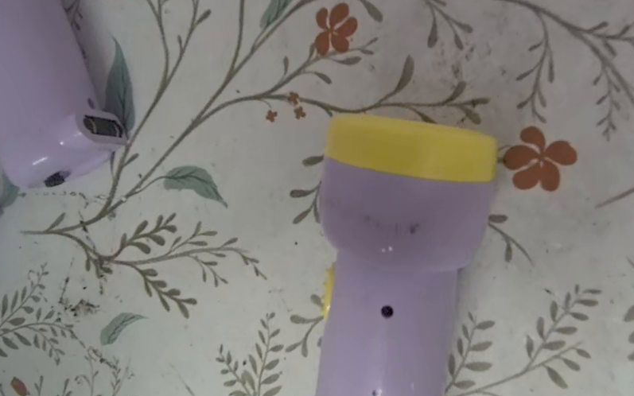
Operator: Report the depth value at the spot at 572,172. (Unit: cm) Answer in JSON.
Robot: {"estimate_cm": 14.6}
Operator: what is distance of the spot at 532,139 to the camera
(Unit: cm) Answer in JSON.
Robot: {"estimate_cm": 15.0}
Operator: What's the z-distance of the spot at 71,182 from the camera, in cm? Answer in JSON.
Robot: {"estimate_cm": 22.9}
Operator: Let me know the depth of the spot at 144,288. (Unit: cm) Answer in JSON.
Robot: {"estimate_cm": 21.6}
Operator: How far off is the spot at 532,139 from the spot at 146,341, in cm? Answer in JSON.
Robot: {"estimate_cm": 15.9}
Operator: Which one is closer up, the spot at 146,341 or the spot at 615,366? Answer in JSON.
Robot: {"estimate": "spot at 615,366"}
